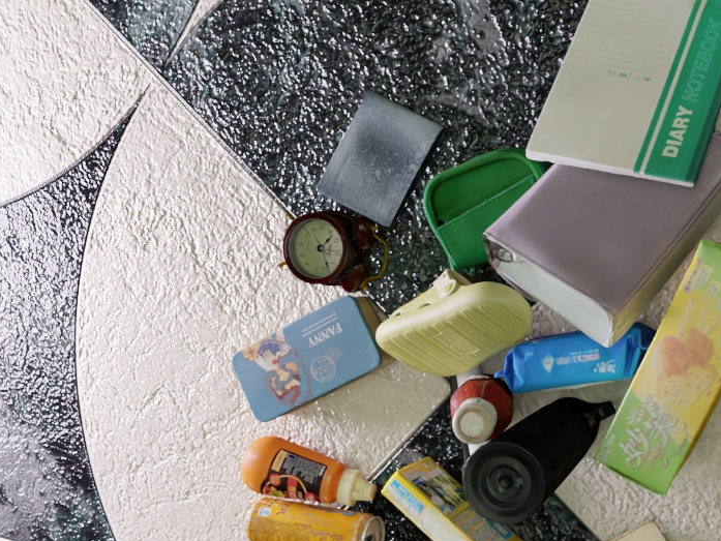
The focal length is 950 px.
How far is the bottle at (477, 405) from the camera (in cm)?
86.8
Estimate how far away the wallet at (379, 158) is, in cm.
98.1
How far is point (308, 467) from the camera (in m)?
1.014
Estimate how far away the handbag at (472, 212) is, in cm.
93.8
